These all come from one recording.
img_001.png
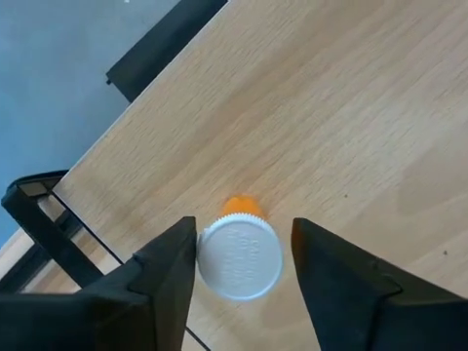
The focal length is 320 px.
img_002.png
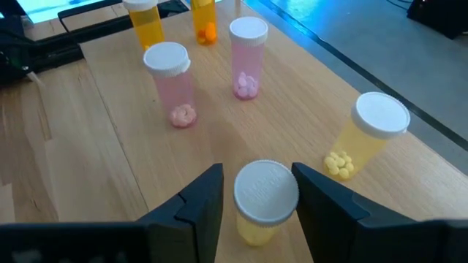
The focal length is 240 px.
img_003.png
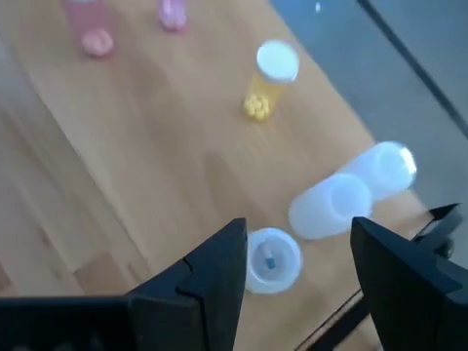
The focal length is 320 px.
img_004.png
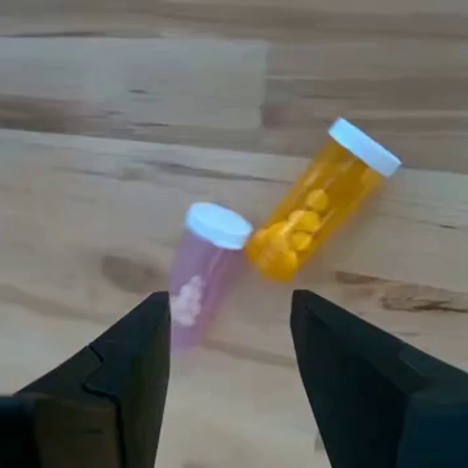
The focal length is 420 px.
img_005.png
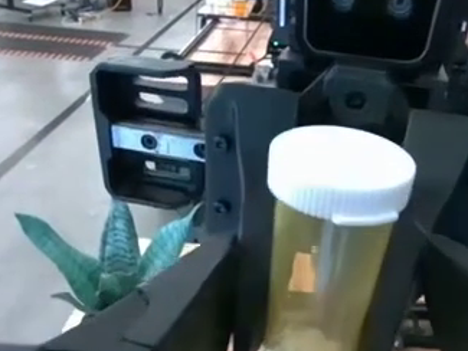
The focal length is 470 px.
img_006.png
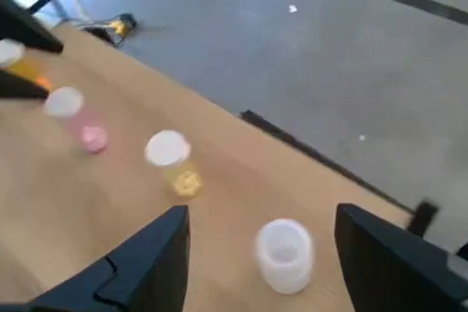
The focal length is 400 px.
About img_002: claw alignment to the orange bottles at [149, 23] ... Left 0.086 m, up 0.071 m
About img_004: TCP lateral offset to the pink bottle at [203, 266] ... Left 0.008 m
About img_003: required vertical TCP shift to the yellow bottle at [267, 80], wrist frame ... Up 0.042 m
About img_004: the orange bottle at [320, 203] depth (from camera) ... 0.161 m
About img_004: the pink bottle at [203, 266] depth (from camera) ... 0.196 m
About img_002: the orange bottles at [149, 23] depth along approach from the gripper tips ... 0.122 m
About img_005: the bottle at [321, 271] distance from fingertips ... 0.025 m
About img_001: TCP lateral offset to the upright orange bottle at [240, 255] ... Left 0.005 m
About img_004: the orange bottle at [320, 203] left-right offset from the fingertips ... Right 0.036 m
